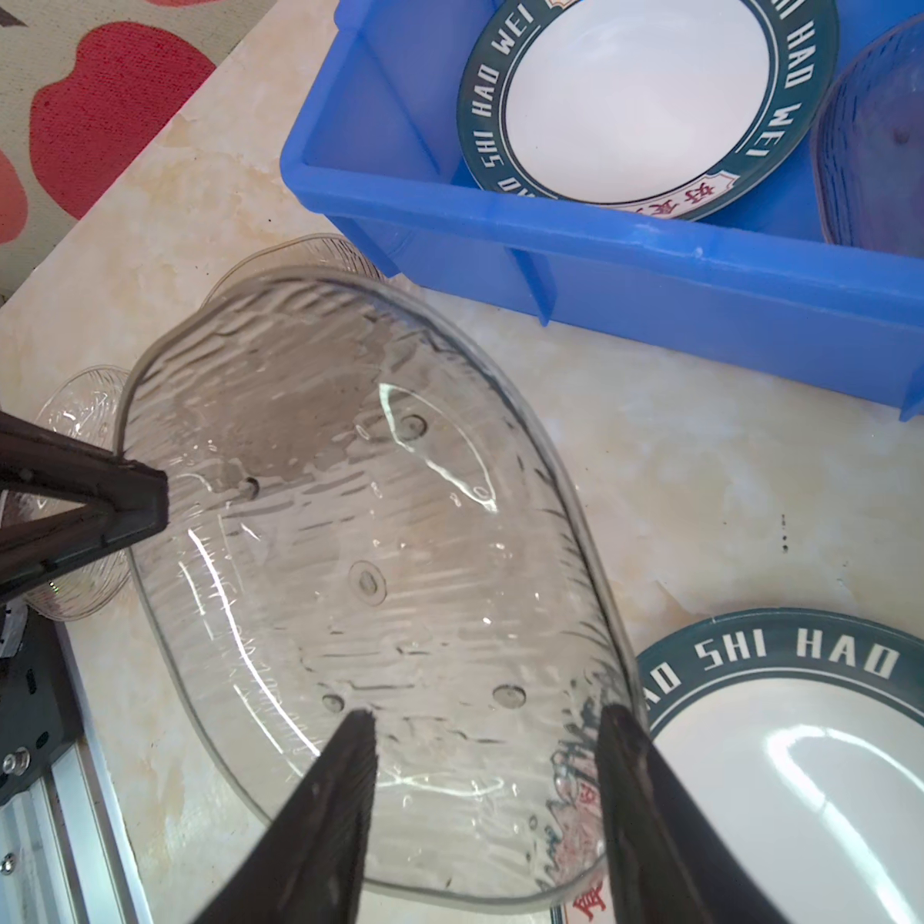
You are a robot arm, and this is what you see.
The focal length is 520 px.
Do you know how far the fingertips are from the blue plastic bin seen at x=921, y=354? In inches, please.
About 6.8 inches straight-line.
Please say distance from gripper finger tip until the lettered plate seen at x=895, y=797. In inches, please.
6.9 inches, roughly.
